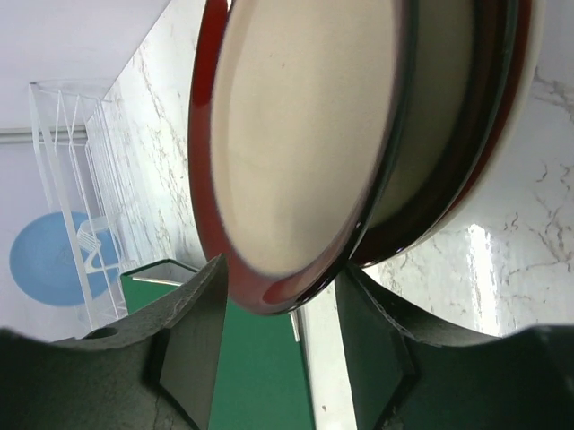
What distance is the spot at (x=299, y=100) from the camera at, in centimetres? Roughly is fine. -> Somewhere near 16 centimetres.
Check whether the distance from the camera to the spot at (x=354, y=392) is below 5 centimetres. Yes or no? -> No
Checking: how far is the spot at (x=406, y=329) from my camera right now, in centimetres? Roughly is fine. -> Around 7 centimetres.
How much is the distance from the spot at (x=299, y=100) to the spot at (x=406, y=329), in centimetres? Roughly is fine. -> That's roughly 12 centimetres.
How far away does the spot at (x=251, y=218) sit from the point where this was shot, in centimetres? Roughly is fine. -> It's about 20 centimetres away.
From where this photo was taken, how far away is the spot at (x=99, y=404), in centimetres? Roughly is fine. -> 5 centimetres.
